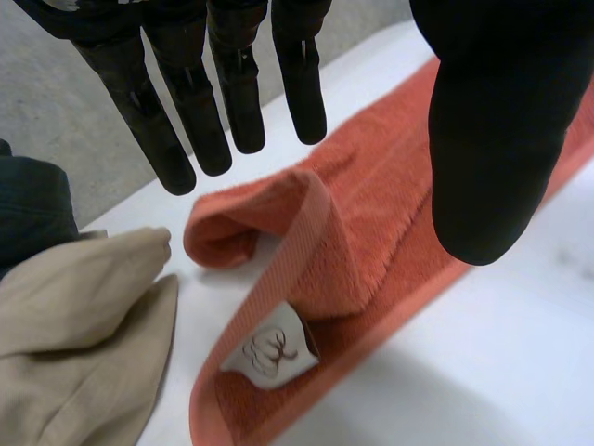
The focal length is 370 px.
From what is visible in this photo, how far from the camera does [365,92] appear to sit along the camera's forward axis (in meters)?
0.552

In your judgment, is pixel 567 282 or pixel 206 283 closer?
pixel 567 282

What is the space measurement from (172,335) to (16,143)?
50.1 centimetres

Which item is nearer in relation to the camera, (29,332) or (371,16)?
(29,332)

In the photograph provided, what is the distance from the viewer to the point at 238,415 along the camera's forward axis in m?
0.199

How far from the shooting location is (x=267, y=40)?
2.551 ft

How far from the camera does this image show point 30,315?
0.205 meters

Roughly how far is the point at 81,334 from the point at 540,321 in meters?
0.256

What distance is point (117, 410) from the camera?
204 millimetres

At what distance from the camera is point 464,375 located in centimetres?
17.1

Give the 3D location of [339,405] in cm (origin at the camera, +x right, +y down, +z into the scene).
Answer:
(2.1, 9.1, 18.4)

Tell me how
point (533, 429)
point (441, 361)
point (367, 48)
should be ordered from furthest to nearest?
point (367, 48), point (441, 361), point (533, 429)

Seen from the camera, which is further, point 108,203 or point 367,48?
point 367,48

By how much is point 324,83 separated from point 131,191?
1.406ft

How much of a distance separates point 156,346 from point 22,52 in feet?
1.831

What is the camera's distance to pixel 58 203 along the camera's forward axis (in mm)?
269

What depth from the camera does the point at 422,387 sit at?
175 millimetres

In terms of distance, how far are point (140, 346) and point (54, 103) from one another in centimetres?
52.3

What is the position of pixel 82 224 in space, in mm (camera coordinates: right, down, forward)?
(-383, -3, 642)

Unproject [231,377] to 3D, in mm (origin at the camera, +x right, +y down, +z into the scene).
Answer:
(-39, 89, 214)

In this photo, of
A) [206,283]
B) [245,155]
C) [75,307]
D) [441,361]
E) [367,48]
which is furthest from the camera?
[367,48]

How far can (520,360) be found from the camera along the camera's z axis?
16.6 cm

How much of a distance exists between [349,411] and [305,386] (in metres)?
0.028
